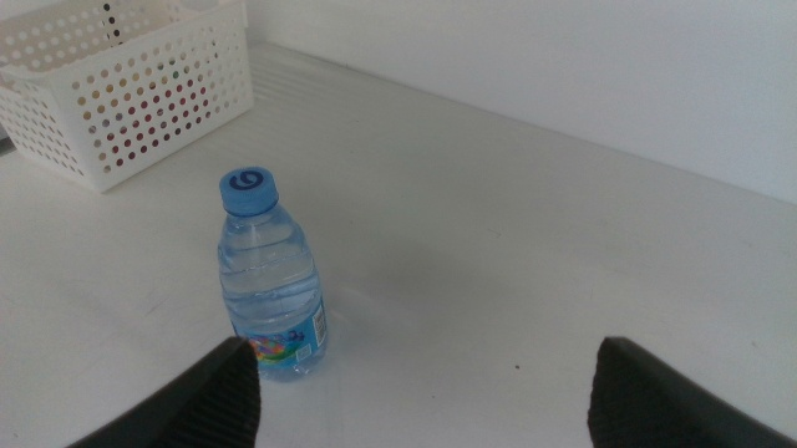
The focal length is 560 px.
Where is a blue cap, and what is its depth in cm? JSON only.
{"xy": [250, 197], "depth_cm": 31.4}
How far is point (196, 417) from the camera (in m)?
0.087
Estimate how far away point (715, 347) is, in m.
0.433
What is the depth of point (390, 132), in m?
0.691
